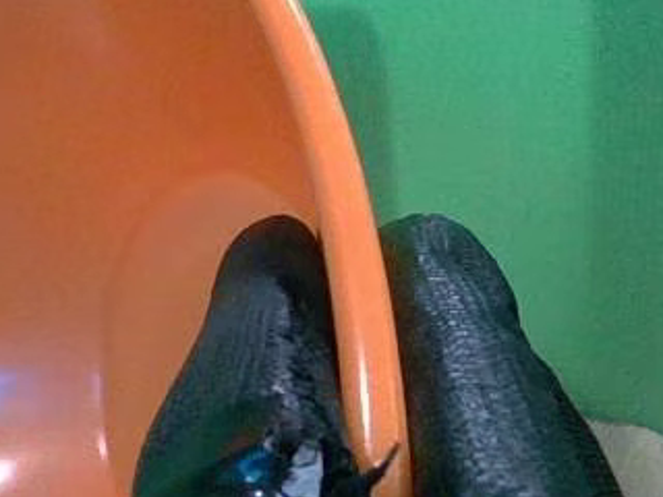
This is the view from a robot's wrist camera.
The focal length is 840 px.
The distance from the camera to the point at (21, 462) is 0.21 metres.
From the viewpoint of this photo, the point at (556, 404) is 0.07 metres away.
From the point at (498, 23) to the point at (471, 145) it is 0.05 metres.
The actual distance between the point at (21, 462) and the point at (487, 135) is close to 0.22 metres.
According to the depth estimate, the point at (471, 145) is 0.35 metres from the camera.
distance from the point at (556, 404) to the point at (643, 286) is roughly 0.29 metres
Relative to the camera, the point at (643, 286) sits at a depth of 0.34 metres.
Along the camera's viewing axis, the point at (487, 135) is 0.34 metres out.
